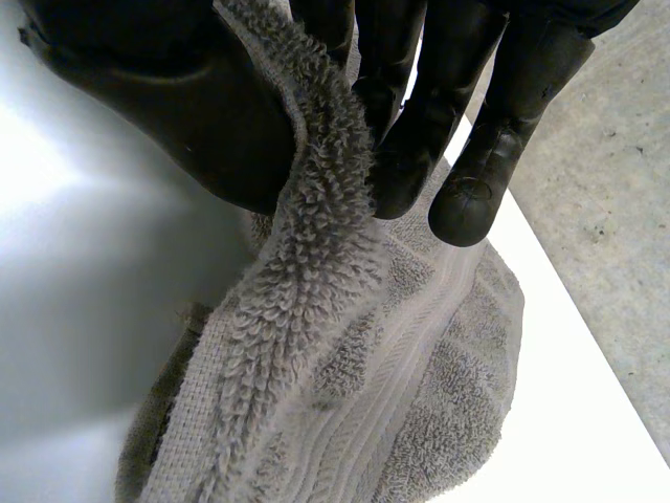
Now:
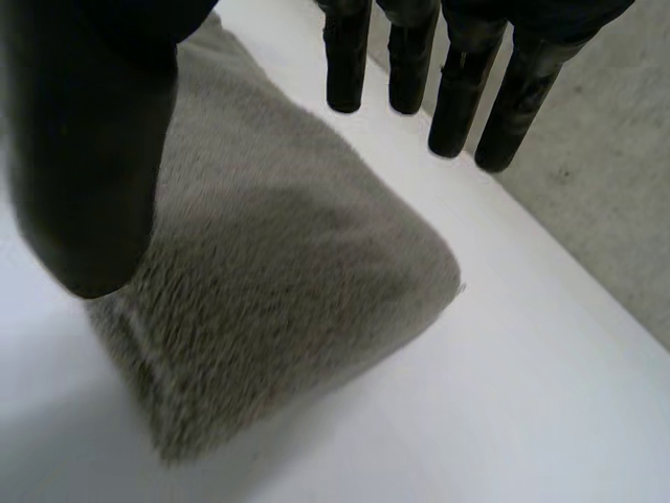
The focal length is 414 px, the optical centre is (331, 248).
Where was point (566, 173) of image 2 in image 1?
[601, 232]
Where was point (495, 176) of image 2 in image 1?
[527, 214]
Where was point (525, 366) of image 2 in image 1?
[513, 427]
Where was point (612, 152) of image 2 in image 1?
[656, 223]
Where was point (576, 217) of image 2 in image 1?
[598, 279]
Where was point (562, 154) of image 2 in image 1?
[603, 211]
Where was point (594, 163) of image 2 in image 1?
[633, 230]
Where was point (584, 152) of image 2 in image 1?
[626, 215]
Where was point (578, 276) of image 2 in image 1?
[584, 339]
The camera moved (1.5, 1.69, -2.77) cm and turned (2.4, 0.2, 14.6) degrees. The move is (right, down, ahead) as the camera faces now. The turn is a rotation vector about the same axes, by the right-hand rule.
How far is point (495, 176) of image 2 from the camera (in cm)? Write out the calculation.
Match in image 1: (527, 214)
Lens distortion: small
Corrected for the turn = (527, 214) rotated by (-2.4, -0.2, -14.6) degrees = (512, 184)
Parallax in x = 512 - 495 = 17 px
Pixels from centre = 512 - 331 = 181 px
Depth = (focal length · move right - pixels from centre · move ahead) / parallax = (414 · 1.5 - 181 · (-2.77)) / 17 = (621 - (-501.37)) / 17 = 1122.37 / 17 = 66.0 cm
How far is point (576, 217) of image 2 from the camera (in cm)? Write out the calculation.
Match in image 1: (598, 279)
Lens distortion: small
Corrected for the turn = (598, 279) rotated by (-2.4, -0.2, -14.6) degrees = (598, 228)
Parallax in x = 598 - 576 = 22 px
Pixels from centre = 598 - 331 = 267 px
Depth = (focal length · move right - pixels from centre · move ahead) / parallax = (414 · 1.5 - 267 · (-2.77)) / 22 = (621 - (-739.59)) / 22 = 1360.59 / 22 = 61.8 cm
